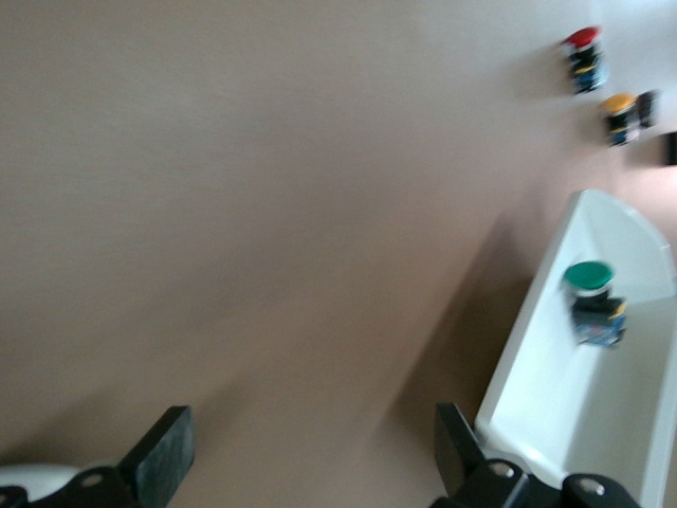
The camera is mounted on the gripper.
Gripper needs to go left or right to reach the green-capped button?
right
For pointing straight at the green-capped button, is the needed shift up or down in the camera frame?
up
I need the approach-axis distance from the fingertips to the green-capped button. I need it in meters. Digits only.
0.234
